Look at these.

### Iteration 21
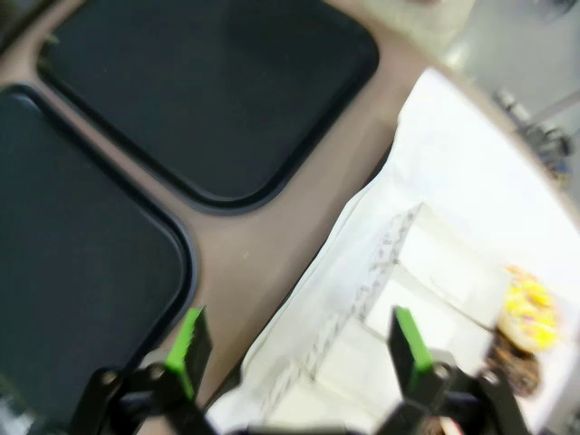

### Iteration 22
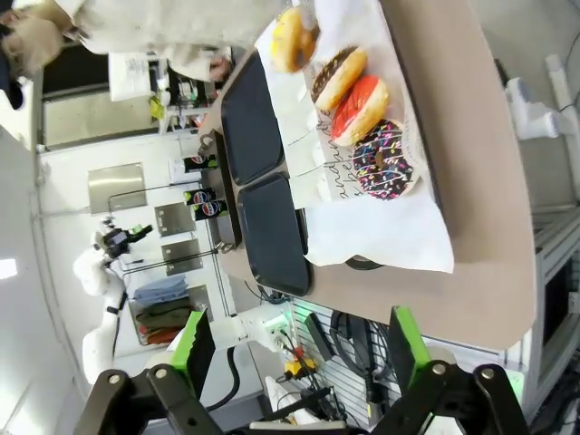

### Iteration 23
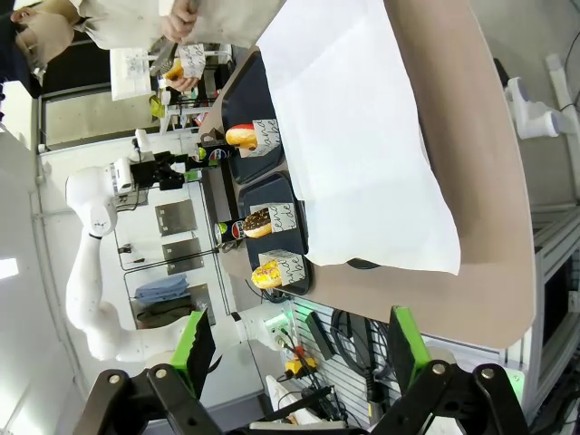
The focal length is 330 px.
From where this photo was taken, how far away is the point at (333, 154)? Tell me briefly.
Maybe 17.3 inches.

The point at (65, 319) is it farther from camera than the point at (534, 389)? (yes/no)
yes

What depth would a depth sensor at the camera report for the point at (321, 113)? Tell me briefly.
17.8 inches from the camera.

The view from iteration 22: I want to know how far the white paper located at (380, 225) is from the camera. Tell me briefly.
Depth: 16.0 inches.

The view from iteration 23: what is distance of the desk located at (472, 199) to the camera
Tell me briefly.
11.9 inches, roughly.

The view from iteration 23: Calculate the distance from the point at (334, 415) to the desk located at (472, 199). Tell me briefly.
roughly 36.6 inches

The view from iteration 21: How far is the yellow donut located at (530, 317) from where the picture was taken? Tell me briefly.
Depth: 8.8 inches.

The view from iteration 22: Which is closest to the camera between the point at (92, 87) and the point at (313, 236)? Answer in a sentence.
That's the point at (313, 236).

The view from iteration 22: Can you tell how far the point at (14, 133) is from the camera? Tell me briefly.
102.3 inches from the camera.

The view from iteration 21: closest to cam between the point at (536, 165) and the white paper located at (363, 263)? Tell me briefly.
the white paper located at (363, 263)

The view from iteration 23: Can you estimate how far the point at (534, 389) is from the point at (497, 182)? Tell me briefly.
~11.9 inches

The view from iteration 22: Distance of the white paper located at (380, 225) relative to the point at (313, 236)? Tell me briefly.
Straight line: 6.4 inches.

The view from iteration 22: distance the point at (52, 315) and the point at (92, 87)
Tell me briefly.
~106.2 inches

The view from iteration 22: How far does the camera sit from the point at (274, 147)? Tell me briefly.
Looks like 26.6 inches.

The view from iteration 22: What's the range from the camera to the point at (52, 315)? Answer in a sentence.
It's about 110.6 inches away.

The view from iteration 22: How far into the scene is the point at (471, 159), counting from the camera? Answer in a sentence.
I'd say 11.5 inches.

